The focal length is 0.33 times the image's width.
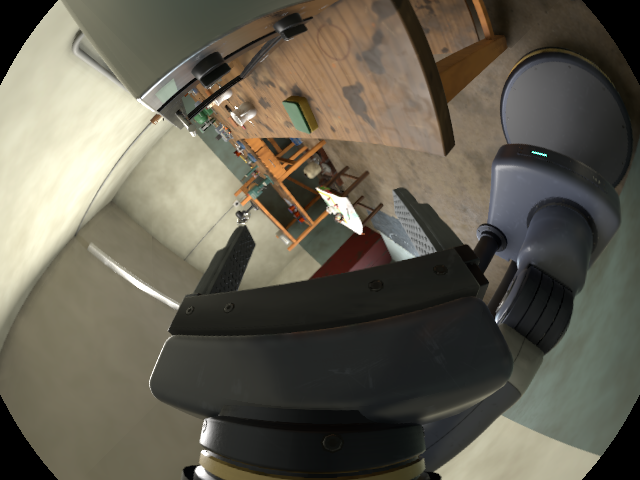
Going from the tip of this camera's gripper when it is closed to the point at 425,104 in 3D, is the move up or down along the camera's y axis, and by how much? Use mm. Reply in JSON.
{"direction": "up", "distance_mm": 163}

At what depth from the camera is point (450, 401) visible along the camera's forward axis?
0.029 meters

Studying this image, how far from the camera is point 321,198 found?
12.888 feet

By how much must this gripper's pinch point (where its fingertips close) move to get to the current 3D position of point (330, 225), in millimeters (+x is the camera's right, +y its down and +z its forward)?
(208, -271, 4067)

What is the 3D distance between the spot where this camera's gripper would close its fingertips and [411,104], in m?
0.230

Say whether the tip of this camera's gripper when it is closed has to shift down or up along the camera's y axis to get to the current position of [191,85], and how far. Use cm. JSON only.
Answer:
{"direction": "up", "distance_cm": 15.5}

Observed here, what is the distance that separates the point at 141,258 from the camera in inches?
76.72

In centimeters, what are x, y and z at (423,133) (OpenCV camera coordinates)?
(15.4, -15.8, 26.5)

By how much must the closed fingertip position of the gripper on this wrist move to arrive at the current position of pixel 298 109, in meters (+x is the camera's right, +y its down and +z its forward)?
(-0.047, -0.276, 0.262)

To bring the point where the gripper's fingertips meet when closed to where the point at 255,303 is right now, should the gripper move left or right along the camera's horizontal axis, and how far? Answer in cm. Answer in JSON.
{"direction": "left", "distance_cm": 2.1}

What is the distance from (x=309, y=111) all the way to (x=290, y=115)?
5.9 centimetres

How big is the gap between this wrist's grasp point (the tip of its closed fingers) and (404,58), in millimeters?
231

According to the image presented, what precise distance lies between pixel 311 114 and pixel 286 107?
0.216 feet

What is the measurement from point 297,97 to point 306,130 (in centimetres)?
8.7

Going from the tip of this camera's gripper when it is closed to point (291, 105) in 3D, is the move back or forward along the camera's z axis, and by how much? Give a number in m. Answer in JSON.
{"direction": "forward", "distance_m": 0.266}

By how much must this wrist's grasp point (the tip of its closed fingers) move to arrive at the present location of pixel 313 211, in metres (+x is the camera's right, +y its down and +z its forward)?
(-0.120, -0.514, 3.803)

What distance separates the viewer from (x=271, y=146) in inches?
118.73

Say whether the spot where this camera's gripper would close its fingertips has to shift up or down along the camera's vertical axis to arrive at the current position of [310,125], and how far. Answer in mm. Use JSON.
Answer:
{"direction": "up", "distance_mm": 259}

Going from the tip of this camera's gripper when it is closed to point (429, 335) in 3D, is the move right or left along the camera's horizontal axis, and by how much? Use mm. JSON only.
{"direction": "right", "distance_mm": 26}

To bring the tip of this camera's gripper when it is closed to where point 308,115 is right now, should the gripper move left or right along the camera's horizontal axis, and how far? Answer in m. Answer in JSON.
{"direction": "left", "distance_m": 0.026}
